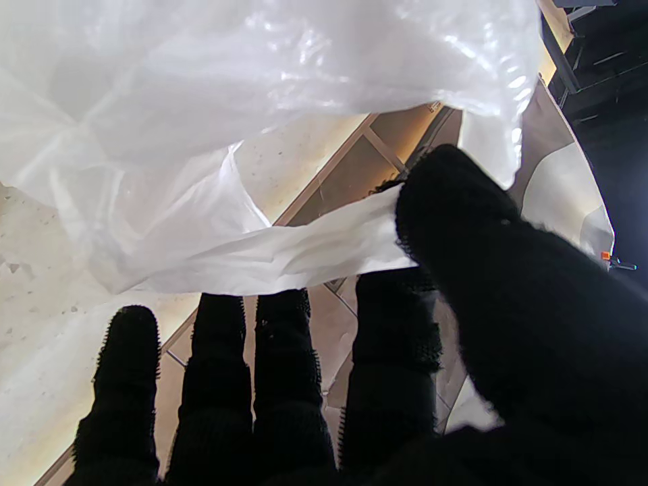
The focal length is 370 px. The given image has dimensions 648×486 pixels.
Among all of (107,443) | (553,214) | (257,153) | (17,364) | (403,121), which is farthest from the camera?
(553,214)

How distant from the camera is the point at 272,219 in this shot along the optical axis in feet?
1.94

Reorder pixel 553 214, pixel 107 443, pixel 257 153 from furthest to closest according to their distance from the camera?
pixel 553 214 → pixel 257 153 → pixel 107 443

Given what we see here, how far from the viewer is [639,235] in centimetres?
269.0

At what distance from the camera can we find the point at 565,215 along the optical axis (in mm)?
1198

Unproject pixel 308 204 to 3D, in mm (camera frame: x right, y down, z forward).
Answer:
(-28, -66, 640)

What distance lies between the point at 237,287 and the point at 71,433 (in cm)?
45.5

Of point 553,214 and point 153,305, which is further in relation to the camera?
point 553,214

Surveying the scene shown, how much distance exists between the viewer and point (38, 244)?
437 millimetres

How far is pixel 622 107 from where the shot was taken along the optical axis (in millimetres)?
3063

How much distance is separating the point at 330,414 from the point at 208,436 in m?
0.51

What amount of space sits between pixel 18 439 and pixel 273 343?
1.521 feet

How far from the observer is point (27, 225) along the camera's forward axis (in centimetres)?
43.7

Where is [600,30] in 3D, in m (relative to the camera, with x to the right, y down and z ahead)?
(2.488, -1.921, 3.432)

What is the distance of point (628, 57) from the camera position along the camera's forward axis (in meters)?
3.20

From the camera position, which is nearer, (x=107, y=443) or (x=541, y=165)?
(x=107, y=443)

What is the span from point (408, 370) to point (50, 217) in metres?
0.51

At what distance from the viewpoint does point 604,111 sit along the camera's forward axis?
3177 mm

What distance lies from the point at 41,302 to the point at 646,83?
4.07m

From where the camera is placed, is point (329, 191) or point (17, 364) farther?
point (329, 191)

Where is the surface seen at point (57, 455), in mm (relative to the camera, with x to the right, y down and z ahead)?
(-313, 251, 412)

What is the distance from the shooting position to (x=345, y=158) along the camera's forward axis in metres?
0.73

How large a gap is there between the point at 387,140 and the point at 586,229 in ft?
2.78
